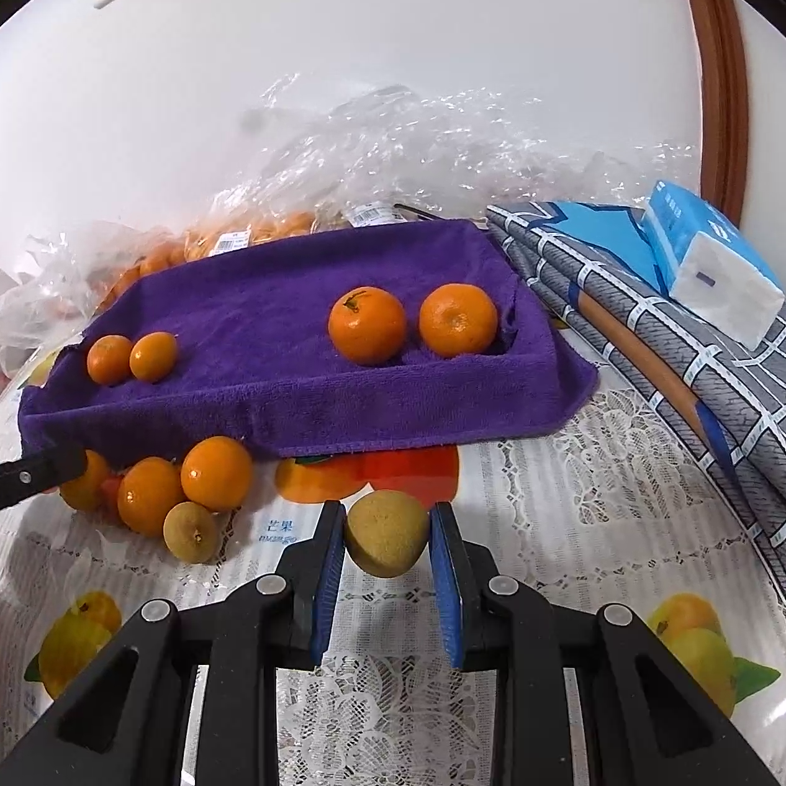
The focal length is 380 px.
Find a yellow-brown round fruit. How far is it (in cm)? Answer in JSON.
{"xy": [385, 532], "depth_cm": 10.3}
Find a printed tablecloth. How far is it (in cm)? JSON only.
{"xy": [567, 490], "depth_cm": 14.5}
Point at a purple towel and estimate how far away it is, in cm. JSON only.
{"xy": [281, 316], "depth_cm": 26.6}
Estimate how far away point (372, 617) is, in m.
0.121
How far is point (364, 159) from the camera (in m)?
0.354
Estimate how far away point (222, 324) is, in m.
0.271
